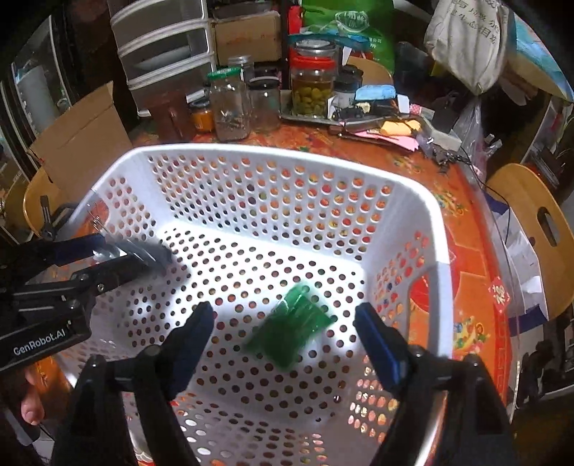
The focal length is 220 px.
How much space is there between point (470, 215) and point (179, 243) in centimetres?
46.3

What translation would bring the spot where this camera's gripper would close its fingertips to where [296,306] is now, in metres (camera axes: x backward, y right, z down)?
(-0.074, 0.010, 0.020)

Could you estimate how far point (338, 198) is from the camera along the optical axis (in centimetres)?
17.9

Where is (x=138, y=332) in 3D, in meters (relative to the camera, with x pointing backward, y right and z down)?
(-0.195, -0.164, 0.097)

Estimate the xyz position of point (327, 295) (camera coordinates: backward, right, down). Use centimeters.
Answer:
(-21.5, 4.3, 5.0)

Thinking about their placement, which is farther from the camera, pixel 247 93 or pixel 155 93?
pixel 155 93

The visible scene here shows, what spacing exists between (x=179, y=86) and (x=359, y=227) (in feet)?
1.632

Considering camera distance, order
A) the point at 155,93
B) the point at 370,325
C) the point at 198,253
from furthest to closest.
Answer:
the point at 155,93
the point at 198,253
the point at 370,325

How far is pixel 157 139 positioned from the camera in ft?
1.407

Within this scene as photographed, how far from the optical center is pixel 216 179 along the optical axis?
0.200m

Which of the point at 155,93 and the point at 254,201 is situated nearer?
the point at 254,201

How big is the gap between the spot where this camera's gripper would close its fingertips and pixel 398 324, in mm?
81

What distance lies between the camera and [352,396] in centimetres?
15.5

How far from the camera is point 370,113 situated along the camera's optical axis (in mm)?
368

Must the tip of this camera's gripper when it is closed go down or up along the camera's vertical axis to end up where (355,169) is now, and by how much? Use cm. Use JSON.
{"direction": "up", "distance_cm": 9.3}

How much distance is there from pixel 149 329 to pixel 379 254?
0.252 meters

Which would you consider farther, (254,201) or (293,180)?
(254,201)

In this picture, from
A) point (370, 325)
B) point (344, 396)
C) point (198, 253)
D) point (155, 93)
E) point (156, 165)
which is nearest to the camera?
point (370, 325)

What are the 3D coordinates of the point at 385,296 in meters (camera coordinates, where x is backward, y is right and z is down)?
(-0.168, 0.086, 0.042)

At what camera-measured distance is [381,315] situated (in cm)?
16.6

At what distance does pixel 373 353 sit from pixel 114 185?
266 mm

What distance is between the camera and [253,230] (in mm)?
241

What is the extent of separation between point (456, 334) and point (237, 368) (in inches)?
9.81

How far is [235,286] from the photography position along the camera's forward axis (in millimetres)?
225

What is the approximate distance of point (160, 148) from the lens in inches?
7.12

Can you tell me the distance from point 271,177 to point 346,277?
0.126m

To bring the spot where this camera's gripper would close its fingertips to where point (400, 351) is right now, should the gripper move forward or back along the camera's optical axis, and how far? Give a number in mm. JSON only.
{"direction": "back", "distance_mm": 58}
